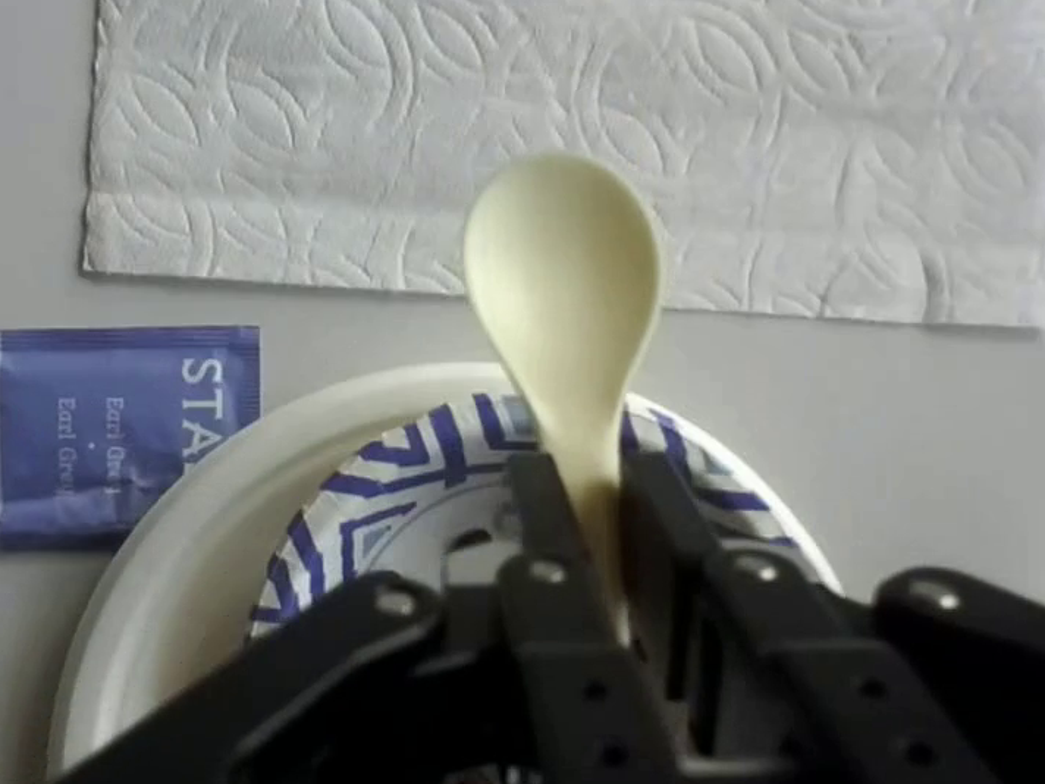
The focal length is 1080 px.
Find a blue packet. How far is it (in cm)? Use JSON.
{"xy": [116, 403], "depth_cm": 29.5}
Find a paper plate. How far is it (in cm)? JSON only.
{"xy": [416, 491], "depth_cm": 28.4}
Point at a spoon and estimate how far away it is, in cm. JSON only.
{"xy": [559, 234], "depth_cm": 18.9}
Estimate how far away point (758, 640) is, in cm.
11.0
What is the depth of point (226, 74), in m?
0.301
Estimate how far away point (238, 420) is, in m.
0.297
